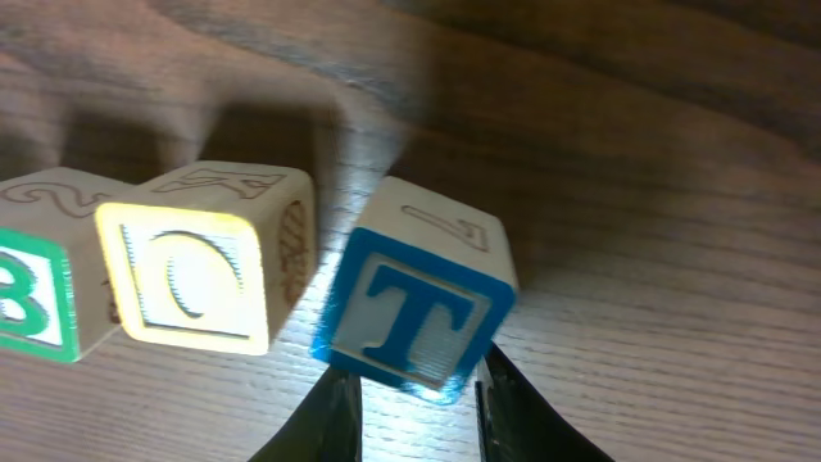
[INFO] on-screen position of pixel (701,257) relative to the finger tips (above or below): above
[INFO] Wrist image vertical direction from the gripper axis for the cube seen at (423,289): up
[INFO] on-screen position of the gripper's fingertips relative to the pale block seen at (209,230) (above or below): below
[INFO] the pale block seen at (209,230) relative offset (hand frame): left 0.033 metres, up 0.041 metres and back 0.007 metres
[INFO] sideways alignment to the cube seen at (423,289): right 0.003 metres
